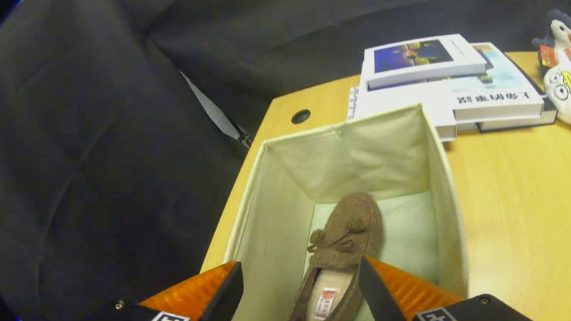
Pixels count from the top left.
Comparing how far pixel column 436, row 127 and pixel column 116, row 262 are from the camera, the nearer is pixel column 436, row 127.
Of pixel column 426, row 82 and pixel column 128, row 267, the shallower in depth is pixel column 426, row 82.
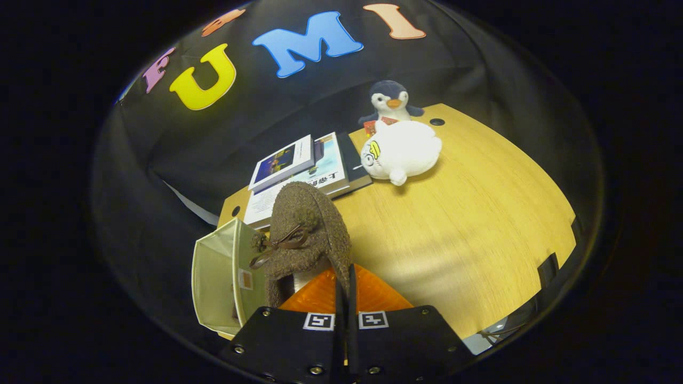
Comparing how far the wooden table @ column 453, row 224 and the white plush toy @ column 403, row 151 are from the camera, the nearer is the wooden table.
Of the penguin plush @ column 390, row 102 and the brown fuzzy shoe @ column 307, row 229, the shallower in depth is the brown fuzzy shoe.
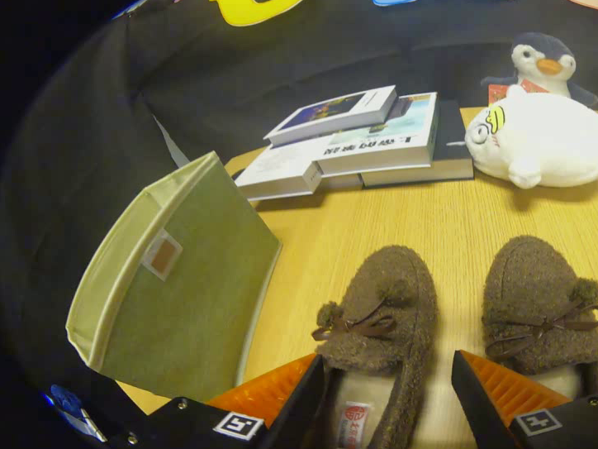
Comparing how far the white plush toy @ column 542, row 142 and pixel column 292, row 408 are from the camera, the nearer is pixel column 292, row 408.
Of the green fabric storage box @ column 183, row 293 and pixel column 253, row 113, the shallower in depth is the green fabric storage box @ column 183, row 293.
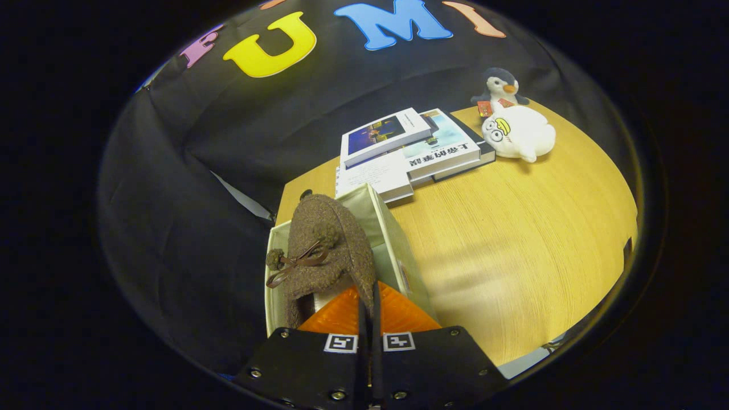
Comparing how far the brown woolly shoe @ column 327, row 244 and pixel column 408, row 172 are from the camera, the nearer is the brown woolly shoe @ column 327, row 244.
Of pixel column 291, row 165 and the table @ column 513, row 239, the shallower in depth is the table @ column 513, row 239.
